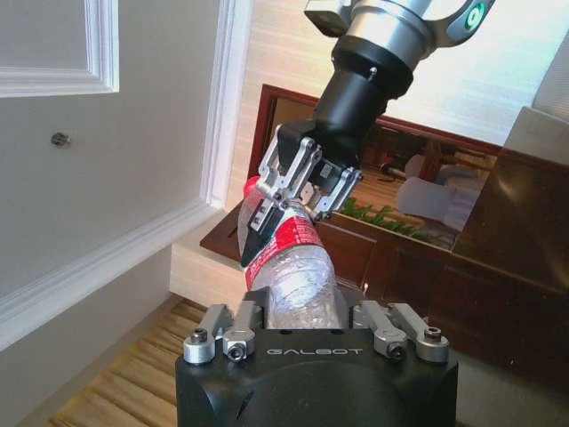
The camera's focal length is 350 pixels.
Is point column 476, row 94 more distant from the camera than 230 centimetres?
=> no
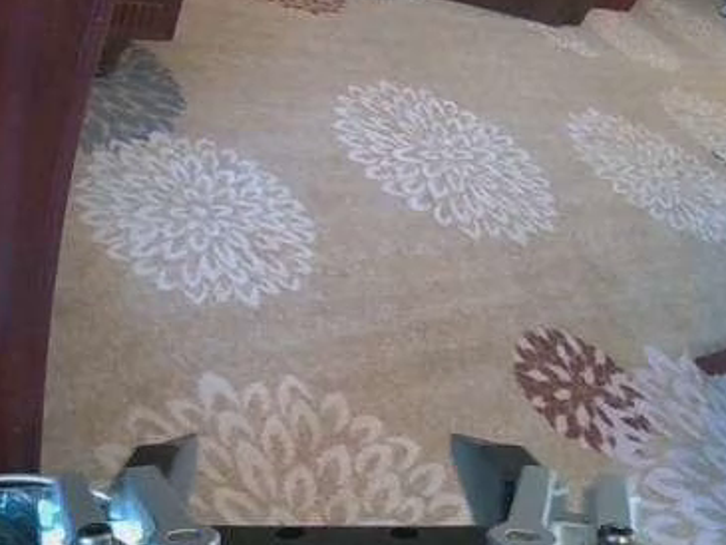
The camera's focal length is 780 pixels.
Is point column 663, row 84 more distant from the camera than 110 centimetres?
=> yes
